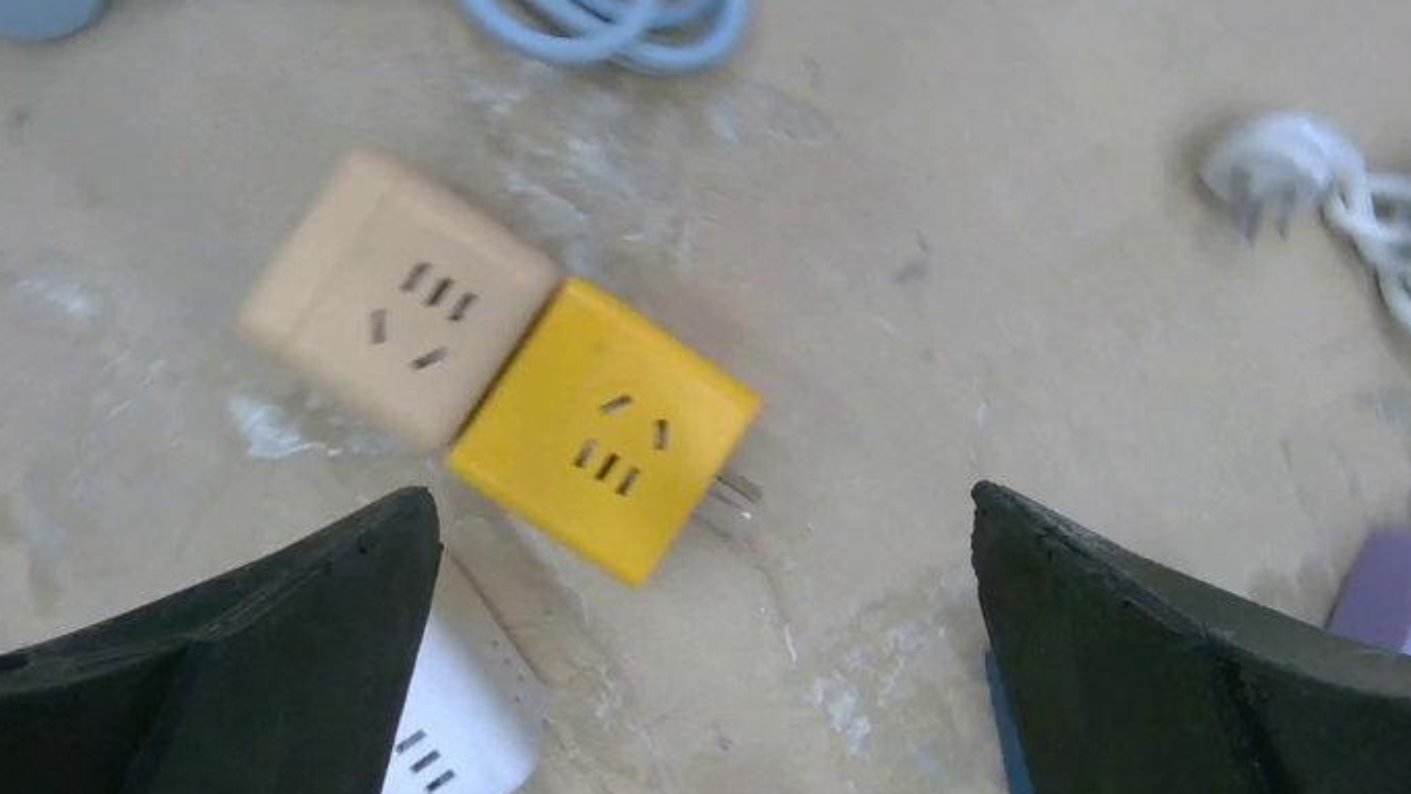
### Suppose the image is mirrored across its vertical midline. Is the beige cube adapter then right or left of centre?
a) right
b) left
a) right

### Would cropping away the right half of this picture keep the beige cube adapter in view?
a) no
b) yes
b) yes

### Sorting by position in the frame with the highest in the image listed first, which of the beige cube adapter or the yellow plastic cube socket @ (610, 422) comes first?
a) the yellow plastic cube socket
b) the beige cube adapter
b) the beige cube adapter

